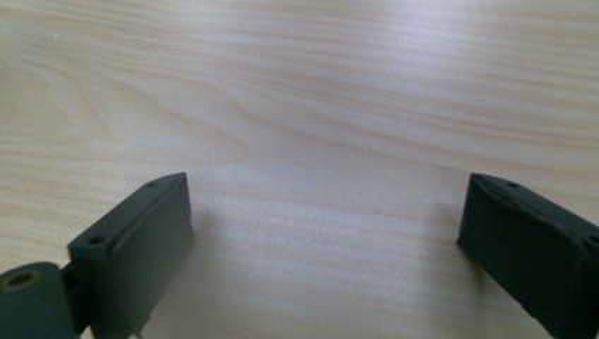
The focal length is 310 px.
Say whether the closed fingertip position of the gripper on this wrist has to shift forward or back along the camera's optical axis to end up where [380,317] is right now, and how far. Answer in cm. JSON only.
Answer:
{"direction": "back", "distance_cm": 2.3}

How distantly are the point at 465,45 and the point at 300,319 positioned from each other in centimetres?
13.5

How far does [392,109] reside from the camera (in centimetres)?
12.3

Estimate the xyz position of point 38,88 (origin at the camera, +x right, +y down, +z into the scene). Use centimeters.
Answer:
(-10.9, -3.4, 12.7)

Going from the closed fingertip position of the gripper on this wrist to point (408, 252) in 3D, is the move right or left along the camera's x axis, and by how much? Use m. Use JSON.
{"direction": "right", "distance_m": 0.026}

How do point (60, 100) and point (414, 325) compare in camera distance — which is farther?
point (60, 100)

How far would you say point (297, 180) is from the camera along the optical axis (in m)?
0.109

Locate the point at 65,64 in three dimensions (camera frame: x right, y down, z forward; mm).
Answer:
(-102, -46, 133)

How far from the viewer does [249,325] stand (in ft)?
0.290

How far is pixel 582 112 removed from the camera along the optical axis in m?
0.122

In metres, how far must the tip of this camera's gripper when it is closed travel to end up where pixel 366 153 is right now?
0.020

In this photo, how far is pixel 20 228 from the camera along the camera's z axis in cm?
10.1

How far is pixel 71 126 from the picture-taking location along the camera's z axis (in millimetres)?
119

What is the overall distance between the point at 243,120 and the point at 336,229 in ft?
0.180

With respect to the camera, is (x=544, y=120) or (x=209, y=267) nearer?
(x=209, y=267)

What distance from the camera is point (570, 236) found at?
0.057 meters

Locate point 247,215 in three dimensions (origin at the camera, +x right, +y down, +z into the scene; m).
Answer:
(-0.017, 0.016, 0.103)

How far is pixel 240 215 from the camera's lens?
0.103 m

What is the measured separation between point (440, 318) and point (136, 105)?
13.2cm

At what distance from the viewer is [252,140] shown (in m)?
0.116

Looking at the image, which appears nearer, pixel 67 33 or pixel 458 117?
pixel 458 117

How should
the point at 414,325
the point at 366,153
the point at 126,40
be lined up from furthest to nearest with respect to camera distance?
the point at 126,40
the point at 366,153
the point at 414,325

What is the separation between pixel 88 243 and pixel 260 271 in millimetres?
52

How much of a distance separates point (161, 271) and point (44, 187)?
7.1 centimetres

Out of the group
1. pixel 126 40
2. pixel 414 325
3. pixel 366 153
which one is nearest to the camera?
pixel 414 325

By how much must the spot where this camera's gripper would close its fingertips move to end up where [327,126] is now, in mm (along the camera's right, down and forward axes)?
(2, -23, 7)

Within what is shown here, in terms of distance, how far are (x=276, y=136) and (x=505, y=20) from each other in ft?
0.414
